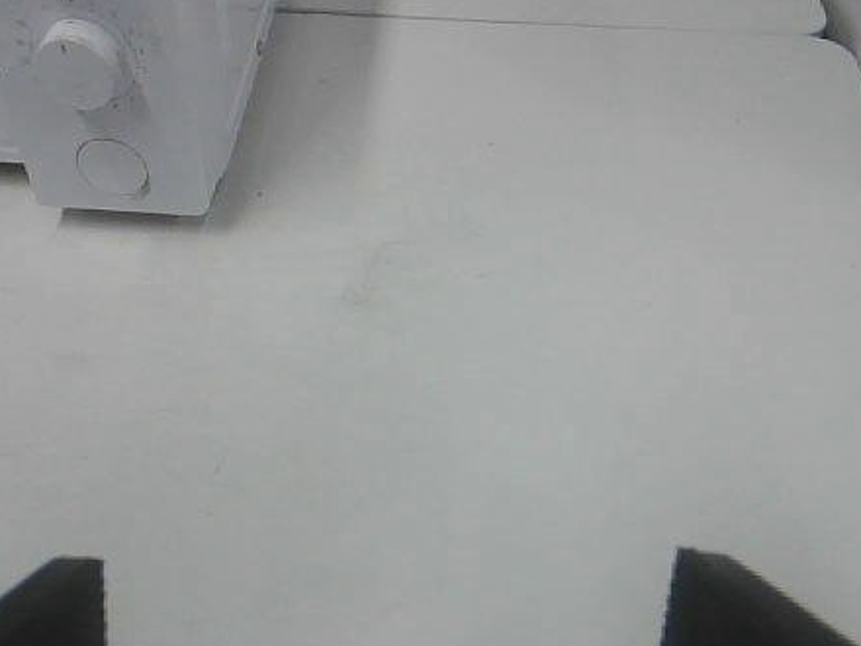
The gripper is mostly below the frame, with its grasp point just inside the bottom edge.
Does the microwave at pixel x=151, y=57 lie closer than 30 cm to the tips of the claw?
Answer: no
